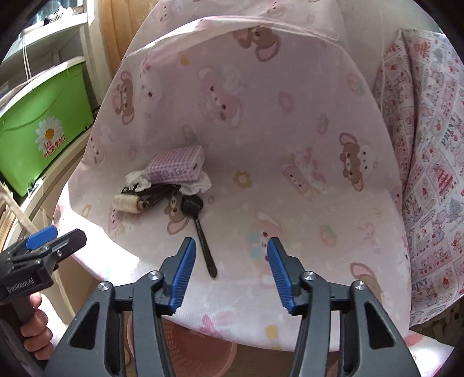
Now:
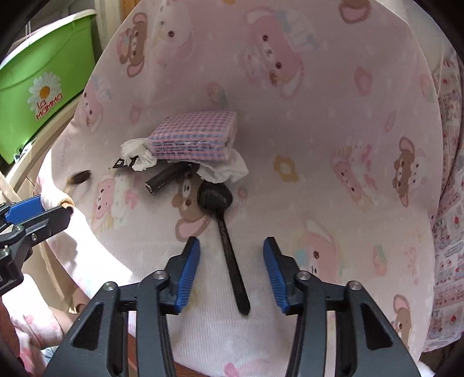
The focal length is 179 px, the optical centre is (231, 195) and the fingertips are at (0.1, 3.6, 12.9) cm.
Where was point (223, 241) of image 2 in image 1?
[198, 232]
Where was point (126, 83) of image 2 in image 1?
[122, 129]
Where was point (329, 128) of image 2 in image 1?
[270, 143]
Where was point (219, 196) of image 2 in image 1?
[195, 204]
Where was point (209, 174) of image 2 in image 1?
[187, 190]
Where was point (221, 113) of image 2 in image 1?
[191, 147]
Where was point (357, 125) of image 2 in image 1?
[291, 135]
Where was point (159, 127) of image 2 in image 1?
[151, 161]
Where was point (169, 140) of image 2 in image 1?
[158, 170]
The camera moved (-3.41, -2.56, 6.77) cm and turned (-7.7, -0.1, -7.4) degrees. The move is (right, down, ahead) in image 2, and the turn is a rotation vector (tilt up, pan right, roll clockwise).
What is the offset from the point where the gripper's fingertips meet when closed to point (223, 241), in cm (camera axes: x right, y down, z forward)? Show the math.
Match in image 1: (198, 232)
Lens distortion: small
Corrected for the turn = (198, 232) rotated by (7.7, 0.1, 7.4) degrees = (196, 203)
Shift in y = 203 - 241 = -38 px
Pixels from centre = 203 - 195 = 8 px
Depth = (focal length * move down - pixels from centre * move ahead) / shift = (179 * (-2.56) - 8 * 6.77) / (-38) = (-458.24 - 54.16) / (-38) = -512.4 / (-38) = 13.5 cm
Right of the camera ≈ -0.7 cm
Down from the camera ≈ 3.6 cm
Offset = (right, down, depth) - fingertips = (-0.7, 3.6, 13.5) - (0.1, 3.6, 12.9) = (-0.8, 0.0, 0.6) cm
Would closing now pinch that exact spot? maybe
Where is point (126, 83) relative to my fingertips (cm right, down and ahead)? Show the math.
Match in image 1: (122, 129)
Lens distortion: too large to triangulate
Depth by eye ≈ 17.2 cm
Right of the camera ≈ -14.1 cm
Down from the camera ≈ -15.0 cm
Offset = (right, down, depth) - fingertips = (-14.1, -15.0, 17.2) - (0.1, 3.6, 12.9) = (-14.2, -18.6, 4.3) cm
Would closing now pinch that exact spot? no
